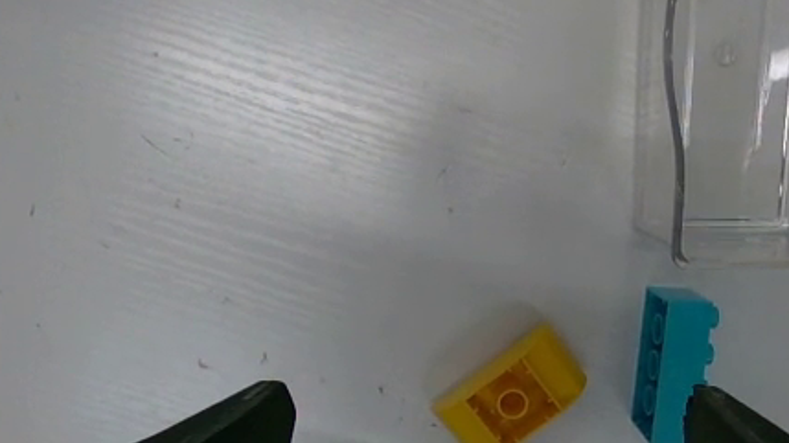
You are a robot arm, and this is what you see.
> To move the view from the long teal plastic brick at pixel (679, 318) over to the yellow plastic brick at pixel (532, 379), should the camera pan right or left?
Left
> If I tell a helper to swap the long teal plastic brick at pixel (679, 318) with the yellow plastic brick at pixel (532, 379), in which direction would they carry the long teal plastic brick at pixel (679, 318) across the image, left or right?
Left
